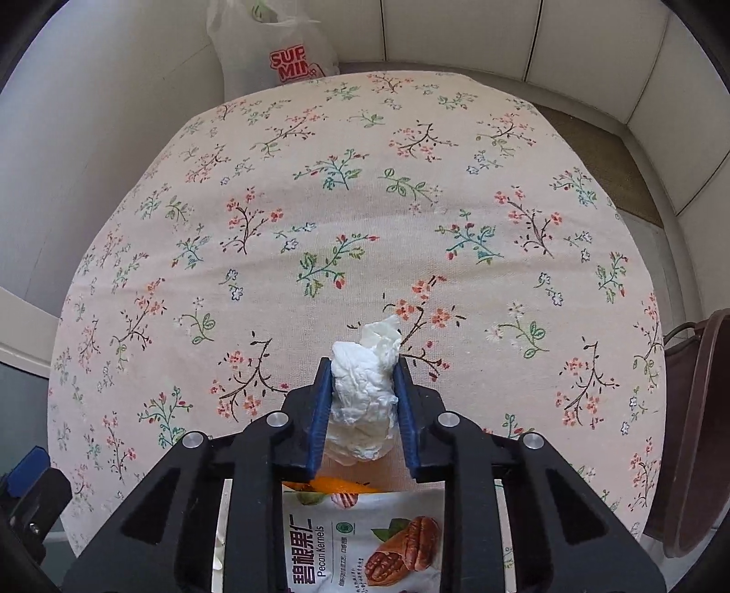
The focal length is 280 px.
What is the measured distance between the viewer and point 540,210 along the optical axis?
0.545ft

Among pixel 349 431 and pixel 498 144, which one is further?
pixel 498 144

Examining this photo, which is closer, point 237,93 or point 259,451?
point 259,451

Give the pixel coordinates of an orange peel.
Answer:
(337, 485)

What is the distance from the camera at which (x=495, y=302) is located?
0.148 m

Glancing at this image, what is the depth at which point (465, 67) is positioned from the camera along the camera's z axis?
1.814 feet

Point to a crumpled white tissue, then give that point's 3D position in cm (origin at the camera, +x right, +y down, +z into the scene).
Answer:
(362,392), at (-0.1, 3.7, 10.7)

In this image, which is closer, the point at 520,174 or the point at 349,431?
the point at 349,431

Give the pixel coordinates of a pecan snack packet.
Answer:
(360, 543)

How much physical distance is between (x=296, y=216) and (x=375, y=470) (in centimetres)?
16.4

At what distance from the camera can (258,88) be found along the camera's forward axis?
487 mm

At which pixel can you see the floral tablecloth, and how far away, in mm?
(346,219), 177 mm

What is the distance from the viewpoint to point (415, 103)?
0.222 m

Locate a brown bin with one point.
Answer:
(693,438)

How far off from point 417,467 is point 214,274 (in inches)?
6.77

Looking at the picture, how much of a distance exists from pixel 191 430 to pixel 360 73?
38.0cm

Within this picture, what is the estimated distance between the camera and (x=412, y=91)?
23.1cm

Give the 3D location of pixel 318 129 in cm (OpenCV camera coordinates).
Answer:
(-4.2, -15.1, 21.8)

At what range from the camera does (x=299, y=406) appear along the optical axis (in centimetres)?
8.8

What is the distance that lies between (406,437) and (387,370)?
0.037 meters

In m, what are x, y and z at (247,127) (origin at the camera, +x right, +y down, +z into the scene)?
(-0.123, -0.177, 0.236)

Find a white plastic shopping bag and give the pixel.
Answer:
(278, 49)

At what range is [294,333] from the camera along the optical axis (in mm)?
154
